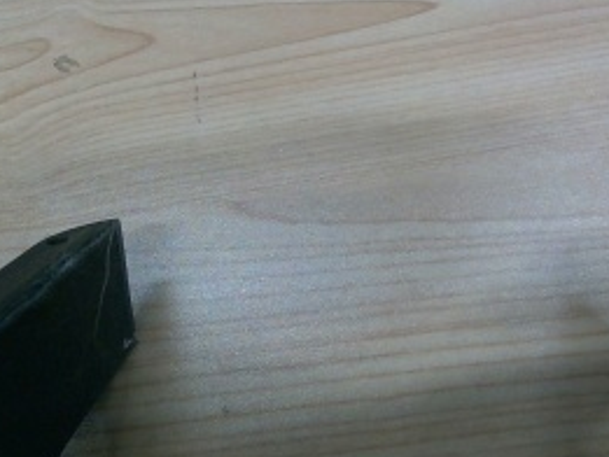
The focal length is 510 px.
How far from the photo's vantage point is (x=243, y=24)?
129 millimetres

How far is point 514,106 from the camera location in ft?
0.38

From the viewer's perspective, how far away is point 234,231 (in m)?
0.10

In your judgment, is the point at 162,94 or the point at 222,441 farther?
the point at 162,94

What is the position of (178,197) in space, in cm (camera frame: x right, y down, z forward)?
(-2.7, -0.7, 10.8)

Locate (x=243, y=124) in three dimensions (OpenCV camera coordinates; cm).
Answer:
(-1.4, -2.4, 11.5)

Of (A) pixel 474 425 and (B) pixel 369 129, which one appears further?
(B) pixel 369 129

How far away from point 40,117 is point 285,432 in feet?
0.29

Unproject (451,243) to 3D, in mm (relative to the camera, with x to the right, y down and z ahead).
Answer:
(30, 3, 101)

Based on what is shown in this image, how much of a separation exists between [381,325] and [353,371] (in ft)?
0.03

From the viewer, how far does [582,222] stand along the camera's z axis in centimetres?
10.2

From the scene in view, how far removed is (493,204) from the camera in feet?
0.34

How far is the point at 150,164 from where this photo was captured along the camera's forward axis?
4.41 inches

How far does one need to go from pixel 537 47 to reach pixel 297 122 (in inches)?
2.49

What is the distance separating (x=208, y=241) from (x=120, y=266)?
0.03 metres

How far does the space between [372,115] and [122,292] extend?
0.07m

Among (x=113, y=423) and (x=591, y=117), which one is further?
(x=591, y=117)

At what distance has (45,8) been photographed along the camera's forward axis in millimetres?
134

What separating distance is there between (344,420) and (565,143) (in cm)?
7.7

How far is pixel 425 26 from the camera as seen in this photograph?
12.6 centimetres

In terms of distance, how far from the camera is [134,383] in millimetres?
93
